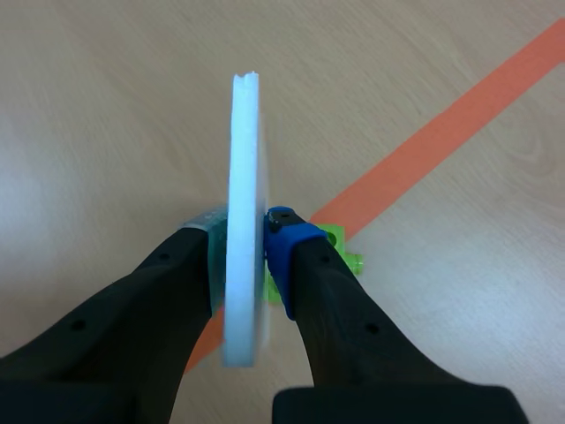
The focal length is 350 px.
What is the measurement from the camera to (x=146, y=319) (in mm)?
74

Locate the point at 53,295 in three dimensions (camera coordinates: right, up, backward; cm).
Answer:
(-11.1, -4.0, -16.2)

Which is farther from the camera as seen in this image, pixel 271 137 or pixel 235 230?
pixel 271 137

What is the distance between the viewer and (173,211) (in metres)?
0.17

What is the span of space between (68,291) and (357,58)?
0.20 m

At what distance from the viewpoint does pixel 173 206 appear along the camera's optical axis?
17.3 centimetres

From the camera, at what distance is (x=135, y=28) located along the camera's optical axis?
0.21 m

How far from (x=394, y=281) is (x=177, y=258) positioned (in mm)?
108

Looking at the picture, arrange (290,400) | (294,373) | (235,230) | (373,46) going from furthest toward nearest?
(373,46) > (294,373) > (235,230) > (290,400)

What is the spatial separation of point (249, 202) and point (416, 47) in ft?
0.57

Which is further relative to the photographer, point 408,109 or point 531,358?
point 408,109

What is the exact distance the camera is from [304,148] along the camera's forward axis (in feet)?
0.60

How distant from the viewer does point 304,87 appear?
0.19 metres

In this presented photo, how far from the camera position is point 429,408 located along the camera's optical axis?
4.4 centimetres

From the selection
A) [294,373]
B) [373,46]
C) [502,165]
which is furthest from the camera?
[373,46]

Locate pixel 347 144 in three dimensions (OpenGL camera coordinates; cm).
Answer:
(3.1, 3.5, -18.2)

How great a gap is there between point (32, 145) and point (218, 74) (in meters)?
0.11

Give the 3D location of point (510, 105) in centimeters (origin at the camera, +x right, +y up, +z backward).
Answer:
(12.3, 5.8, -18.8)

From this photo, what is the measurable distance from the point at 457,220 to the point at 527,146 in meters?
0.06

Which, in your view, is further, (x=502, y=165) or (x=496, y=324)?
(x=502, y=165)

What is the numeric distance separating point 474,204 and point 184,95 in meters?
0.17

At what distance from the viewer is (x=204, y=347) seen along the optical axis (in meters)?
0.15

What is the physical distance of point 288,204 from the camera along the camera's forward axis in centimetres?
17.3
